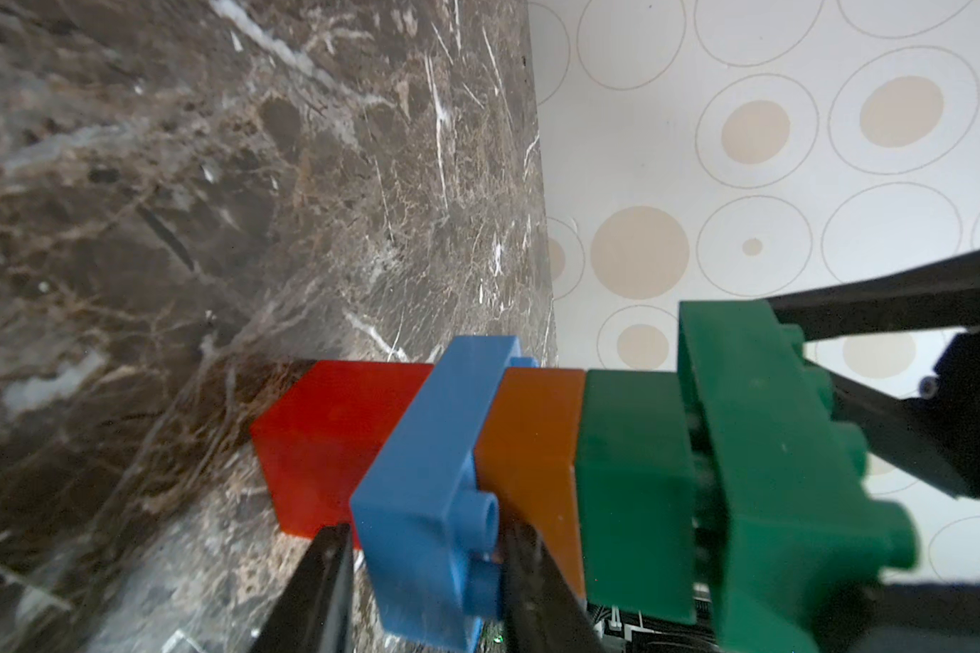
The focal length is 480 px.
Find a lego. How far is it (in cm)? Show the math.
Position in the image: (525, 447)
Edges: (477, 483), (574, 483)
Span in the image = 574 - 477 = 97 px
Real span ~ 1.8 cm
Distance from the camera = focal length * real span / span in the image = 480 * 1.8 / 97 = 8.9 cm
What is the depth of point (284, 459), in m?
0.116
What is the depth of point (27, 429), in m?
0.075
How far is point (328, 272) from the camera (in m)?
0.151
